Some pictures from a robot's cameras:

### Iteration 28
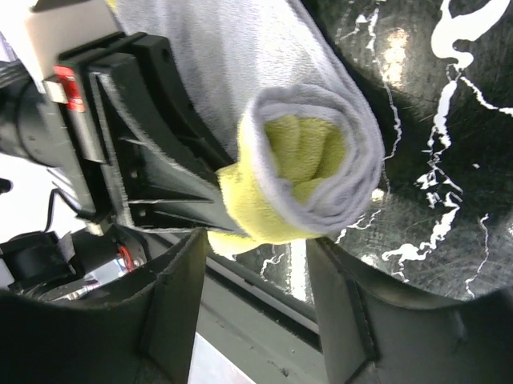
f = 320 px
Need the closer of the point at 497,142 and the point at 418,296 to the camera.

It's the point at 418,296.

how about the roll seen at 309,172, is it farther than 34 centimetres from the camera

no

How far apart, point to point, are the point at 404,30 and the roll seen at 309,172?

Roughly 6.7 centimetres in a straight line.

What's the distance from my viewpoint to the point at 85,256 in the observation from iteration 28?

About 42.4 centimetres from the camera.


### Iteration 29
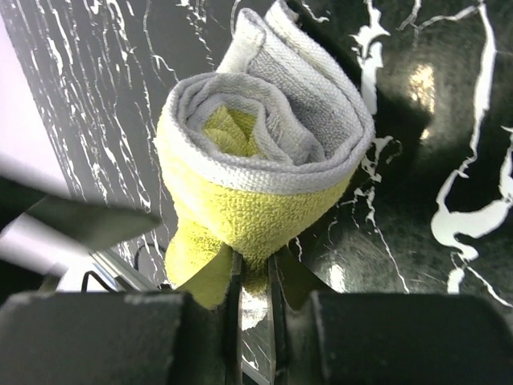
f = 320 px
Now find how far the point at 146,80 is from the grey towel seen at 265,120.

I get 15.6 centimetres.

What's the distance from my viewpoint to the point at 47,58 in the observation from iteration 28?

The point at 47,58 in the observation from iteration 28 sits about 13.4 centimetres away.

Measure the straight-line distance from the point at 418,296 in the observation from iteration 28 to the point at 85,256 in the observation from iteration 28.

The distance is about 44.7 centimetres.


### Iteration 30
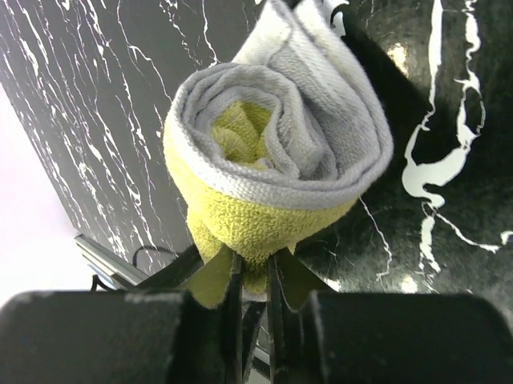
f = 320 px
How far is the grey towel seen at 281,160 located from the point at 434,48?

Looks like 6.0 centimetres.

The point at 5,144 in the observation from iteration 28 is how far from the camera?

I'd estimate 17.7 centimetres.

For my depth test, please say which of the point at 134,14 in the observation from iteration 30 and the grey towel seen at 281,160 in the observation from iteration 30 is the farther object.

It's the point at 134,14 in the observation from iteration 30.

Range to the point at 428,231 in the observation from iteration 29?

That's 11.5 centimetres.

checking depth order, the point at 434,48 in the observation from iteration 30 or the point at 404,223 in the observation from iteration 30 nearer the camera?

I'd say the point at 434,48 in the observation from iteration 30.

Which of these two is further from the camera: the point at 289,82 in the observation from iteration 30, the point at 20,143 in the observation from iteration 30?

the point at 20,143 in the observation from iteration 30

